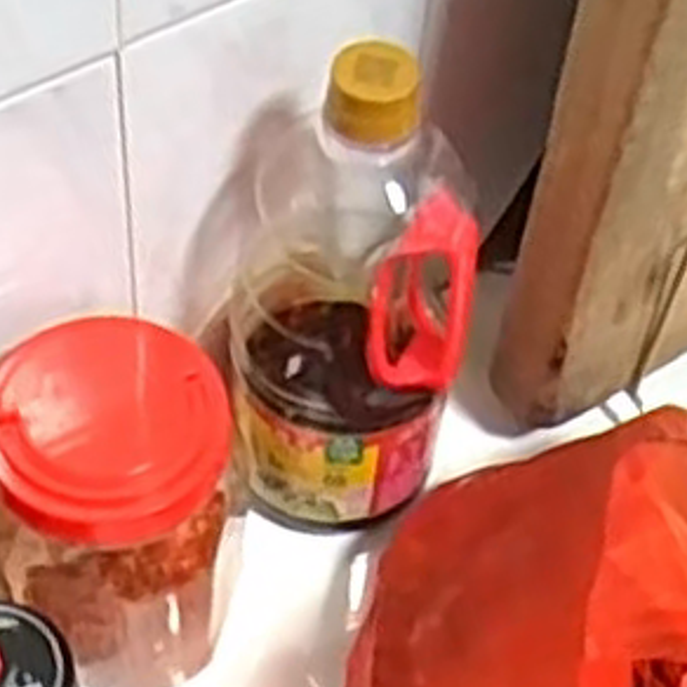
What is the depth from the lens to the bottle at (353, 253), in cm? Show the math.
Edge pixels: (406, 47), (303, 531)
True span across the view ≈ 21.1 cm
Span in pixels = sqrt((406 - 303)^2 + (531 - 47)^2) = 495 px
Focal length ≈ 1470 px
Distance from the camera = focal length * true span / span in pixels = 1470 * 21.1 / 495 = 62.7 cm
